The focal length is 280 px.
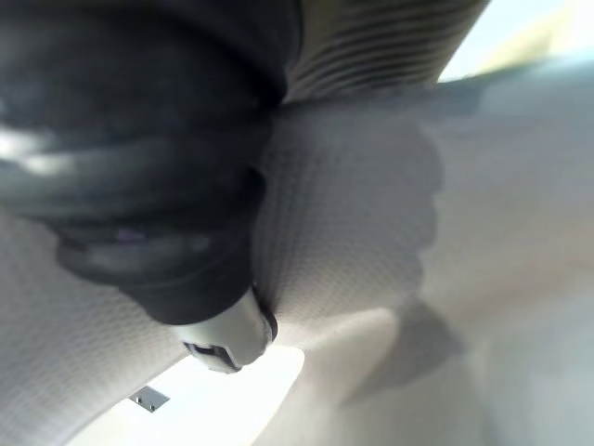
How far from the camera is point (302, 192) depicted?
0.261ft

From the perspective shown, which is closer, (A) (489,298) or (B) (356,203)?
(B) (356,203)

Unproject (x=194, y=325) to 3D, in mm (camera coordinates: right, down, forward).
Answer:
(-26, 25, 75)

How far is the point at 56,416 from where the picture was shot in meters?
0.122

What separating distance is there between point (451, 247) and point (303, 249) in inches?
2.10

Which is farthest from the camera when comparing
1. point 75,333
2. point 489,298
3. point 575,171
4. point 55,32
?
point 489,298

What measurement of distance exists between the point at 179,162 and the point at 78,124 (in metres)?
0.015

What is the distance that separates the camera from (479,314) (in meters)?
0.117

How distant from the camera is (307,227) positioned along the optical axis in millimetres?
86

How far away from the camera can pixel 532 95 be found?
0.231 feet

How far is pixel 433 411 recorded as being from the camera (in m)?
0.107

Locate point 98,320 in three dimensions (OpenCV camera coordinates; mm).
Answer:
(-47, 21, 68)

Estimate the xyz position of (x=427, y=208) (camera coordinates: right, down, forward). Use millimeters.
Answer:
(43, -8, 88)

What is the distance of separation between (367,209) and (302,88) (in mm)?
55

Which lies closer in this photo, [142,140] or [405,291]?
[142,140]

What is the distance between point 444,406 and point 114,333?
0.385ft

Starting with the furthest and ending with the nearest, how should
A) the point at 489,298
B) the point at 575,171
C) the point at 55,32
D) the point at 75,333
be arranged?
the point at 489,298 → the point at 575,171 → the point at 75,333 → the point at 55,32

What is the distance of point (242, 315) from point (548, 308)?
0.391 ft

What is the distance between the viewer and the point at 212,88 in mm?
45

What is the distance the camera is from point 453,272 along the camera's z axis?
107 mm

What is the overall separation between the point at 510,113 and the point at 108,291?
111 millimetres

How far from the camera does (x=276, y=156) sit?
0.072 meters

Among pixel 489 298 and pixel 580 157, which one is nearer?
pixel 580 157
